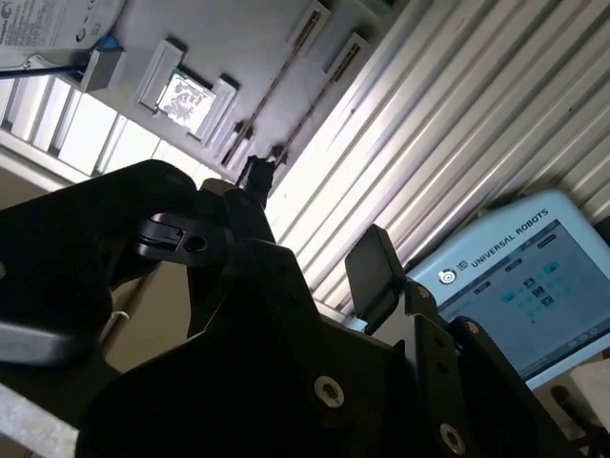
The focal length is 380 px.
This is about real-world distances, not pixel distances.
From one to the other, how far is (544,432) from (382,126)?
278 millimetres

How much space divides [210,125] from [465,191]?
9.39 inches

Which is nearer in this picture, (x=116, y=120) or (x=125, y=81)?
(x=125, y=81)

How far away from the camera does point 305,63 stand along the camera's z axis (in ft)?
0.966

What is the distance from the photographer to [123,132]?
1.065 feet

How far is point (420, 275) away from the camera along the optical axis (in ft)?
1.182

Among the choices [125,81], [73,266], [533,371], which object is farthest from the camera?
[533,371]

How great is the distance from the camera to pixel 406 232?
37.3 centimetres

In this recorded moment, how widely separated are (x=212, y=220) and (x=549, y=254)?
362 mm

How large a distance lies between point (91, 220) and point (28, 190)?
1.143 feet

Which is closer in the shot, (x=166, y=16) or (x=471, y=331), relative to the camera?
(x=471, y=331)

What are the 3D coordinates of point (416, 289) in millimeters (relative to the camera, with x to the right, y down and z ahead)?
(37, 20, 122)

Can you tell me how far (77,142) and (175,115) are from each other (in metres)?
0.101

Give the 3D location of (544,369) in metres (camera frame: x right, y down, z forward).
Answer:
(0.270, 0.158, 0.418)

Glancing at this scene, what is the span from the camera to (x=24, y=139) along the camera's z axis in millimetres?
328

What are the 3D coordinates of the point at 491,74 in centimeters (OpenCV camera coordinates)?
(15.4, -12.6, 30.6)

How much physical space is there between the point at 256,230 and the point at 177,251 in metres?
0.023

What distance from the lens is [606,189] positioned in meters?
0.355

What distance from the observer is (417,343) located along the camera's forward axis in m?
0.087

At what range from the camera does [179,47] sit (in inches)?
11.32

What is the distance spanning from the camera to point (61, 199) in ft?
0.256

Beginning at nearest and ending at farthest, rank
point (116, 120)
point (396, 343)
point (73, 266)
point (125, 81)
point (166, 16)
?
1. point (73, 266)
2. point (396, 343)
3. point (166, 16)
4. point (125, 81)
5. point (116, 120)

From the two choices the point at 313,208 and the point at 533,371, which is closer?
the point at 313,208
